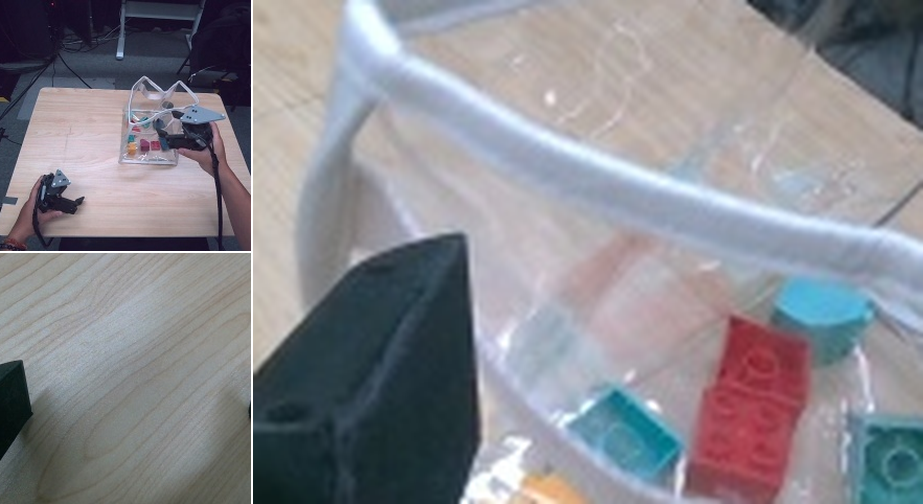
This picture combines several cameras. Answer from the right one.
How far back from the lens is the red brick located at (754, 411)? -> about 0.343 m
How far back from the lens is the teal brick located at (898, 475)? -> about 0.341 m
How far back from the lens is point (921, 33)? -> about 0.270 m
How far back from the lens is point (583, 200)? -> about 0.147 m
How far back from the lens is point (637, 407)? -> about 0.336 m
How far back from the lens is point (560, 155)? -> about 0.146 m
